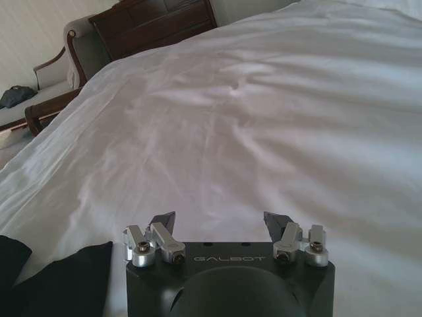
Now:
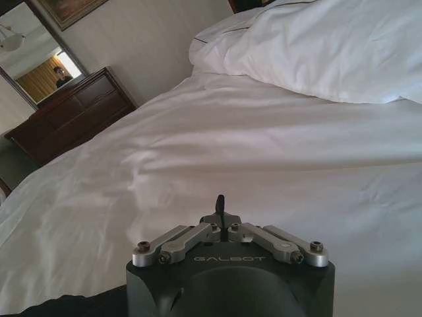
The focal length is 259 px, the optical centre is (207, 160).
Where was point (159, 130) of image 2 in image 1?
[269, 47]
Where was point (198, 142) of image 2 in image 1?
[327, 68]
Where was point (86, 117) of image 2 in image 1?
[165, 22]
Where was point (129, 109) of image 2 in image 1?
[211, 25]
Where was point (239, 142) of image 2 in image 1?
[385, 78]
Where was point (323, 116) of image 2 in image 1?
out of view
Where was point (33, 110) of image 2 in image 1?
[117, 1]
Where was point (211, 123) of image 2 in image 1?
[344, 52]
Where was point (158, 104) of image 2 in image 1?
[260, 22]
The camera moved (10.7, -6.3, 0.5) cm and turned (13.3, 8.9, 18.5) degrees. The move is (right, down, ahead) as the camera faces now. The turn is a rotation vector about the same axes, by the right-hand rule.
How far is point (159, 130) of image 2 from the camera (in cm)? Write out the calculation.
Same point in image 1: (269, 47)
Lens distortion: small
With the camera's turn undone = (269, 47) rotated by (-13.3, -8.9, -18.5) degrees = (199, 107)
Shift in x = 199 - 159 = 40 px
Pixels from centre = 199 - 207 = -8 px
Depth = (focal length * move right - pixels from centre * move ahead) / shift = (259 * 10.7 - (-8) * 0.5) / 40 = (2771.3 - (-4)) / 40 = 2775.3 / 40 = 69.4 cm
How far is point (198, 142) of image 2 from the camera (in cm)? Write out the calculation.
Same point in image 1: (327, 68)
Lens distortion: small
With the camera's turn undone = (327, 68) rotated by (-13.3, -8.9, -18.5) degrees = (254, 110)
Shift in x = 254 - 198 = 56 px
Pixels from centre = 254 - 207 = 47 px
Depth = (focal length * move right - pixels from centre * move ahead) / shift = (259 * 10.7 - 47 * 0.5) / 56 = (2771.3 - 23.5) / 56 = 2747.8 / 56 = 49.1 cm
